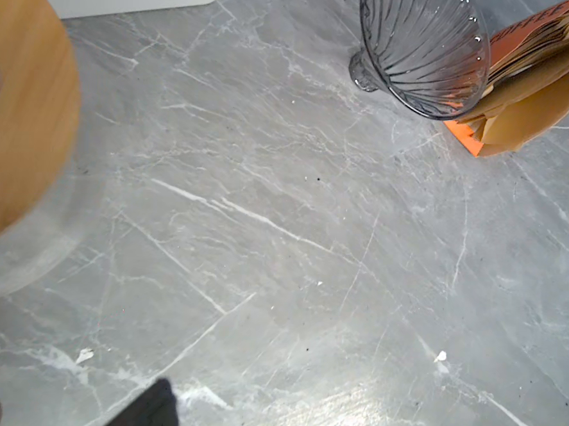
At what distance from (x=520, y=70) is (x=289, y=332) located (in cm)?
27.0

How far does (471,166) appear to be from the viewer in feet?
1.232

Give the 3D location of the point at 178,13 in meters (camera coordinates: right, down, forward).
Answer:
(-0.065, -0.120, 0.287)

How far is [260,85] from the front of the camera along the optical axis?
305 millimetres

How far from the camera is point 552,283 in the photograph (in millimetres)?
410

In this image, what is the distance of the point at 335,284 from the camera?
0.320m

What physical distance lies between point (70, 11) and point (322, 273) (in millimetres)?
209

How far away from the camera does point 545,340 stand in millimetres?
401

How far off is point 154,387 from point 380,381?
0.857ft

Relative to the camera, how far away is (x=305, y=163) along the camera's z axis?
12.40 inches

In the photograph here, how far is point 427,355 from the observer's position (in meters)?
0.347

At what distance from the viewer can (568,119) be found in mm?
438

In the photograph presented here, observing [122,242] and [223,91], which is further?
[223,91]

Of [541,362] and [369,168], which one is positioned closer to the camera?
[369,168]

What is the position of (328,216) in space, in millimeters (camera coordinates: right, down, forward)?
(34, 1, 320)

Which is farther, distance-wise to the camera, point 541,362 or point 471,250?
point 541,362

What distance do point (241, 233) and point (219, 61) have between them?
10.7 cm

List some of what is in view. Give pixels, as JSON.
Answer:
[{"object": "wooden ring", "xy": [33, 95]}]
